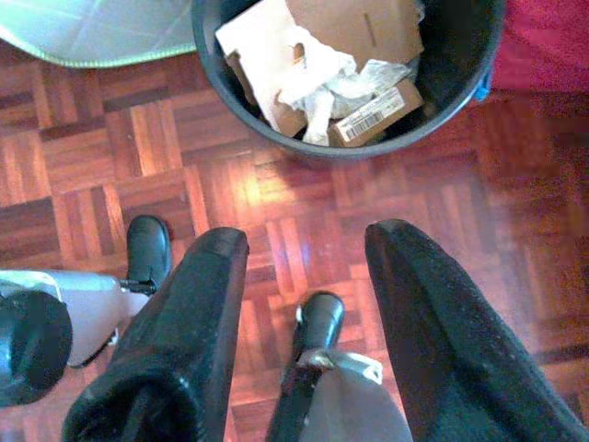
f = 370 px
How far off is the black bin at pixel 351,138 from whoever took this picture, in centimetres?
47.0 cm
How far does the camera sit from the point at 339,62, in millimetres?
439 mm
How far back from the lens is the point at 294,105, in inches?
18.0 in
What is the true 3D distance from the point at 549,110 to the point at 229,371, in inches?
28.0 in
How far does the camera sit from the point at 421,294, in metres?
0.068 m
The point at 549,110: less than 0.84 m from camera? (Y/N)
Y
